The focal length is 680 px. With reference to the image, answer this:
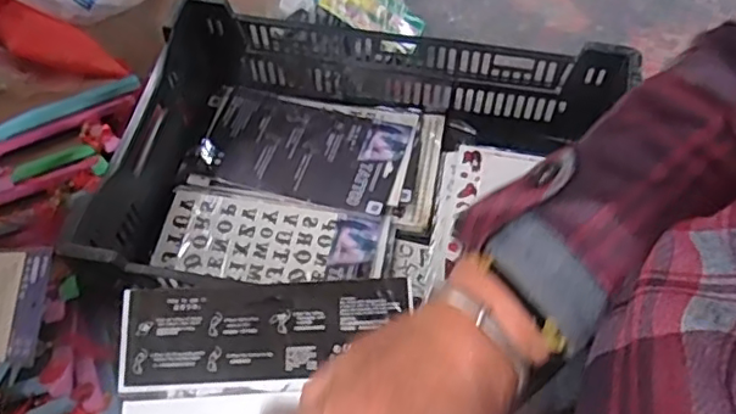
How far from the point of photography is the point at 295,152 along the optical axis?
0.961 metres

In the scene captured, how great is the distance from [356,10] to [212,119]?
0.271 m

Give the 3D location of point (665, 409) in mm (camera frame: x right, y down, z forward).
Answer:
(99, 68, 227)

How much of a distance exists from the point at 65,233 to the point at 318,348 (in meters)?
0.501

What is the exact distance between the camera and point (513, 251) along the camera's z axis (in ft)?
1.032

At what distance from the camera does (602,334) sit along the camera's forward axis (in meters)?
0.286

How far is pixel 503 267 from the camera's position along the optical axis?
317mm

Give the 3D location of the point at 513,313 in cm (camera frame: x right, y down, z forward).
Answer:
(6.7, 4.9, 31.5)

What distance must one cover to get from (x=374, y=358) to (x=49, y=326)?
55.2 cm

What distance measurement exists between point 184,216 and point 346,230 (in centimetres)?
21.5

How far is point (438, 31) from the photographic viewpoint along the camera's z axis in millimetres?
1152

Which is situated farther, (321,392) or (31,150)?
(31,150)

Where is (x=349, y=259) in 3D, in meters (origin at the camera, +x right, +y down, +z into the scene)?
(-0.024, 0.067, 0.860)

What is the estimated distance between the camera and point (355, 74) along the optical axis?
3.196 feet

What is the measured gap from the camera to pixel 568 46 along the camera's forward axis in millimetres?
1111

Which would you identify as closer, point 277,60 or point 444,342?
point 444,342

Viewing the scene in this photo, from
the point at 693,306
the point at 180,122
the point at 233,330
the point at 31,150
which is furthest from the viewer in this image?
the point at 180,122

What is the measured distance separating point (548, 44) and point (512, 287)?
896 millimetres

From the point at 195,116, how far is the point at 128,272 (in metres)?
0.347

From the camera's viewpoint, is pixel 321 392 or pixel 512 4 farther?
pixel 512 4

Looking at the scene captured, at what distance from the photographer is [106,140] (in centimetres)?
88.5

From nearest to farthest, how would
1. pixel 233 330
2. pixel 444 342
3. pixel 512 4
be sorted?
pixel 444 342
pixel 233 330
pixel 512 4

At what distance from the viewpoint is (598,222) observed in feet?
1.039
